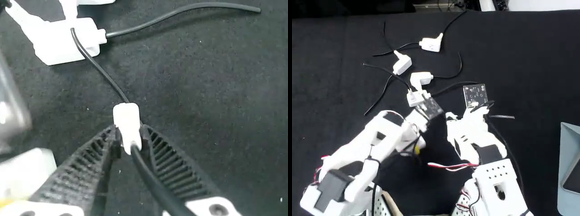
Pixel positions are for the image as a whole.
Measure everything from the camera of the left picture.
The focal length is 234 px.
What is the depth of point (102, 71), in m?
0.19
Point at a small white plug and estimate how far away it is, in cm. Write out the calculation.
Position in the image: (128, 117)
Edges: (125, 103), (130, 154)
Apparent span = √((130 − 125)² + (154 − 103)²) = 51 px
Actual span ≈ 3.0 cm
Distance from the camera = focal length × actual span ÷ apparent span = 234 × 3.0 ÷ 51 = 13.8 cm
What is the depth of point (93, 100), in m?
0.19
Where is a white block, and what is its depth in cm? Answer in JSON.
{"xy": [63, 39], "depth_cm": 18.2}
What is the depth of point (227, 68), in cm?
18.2
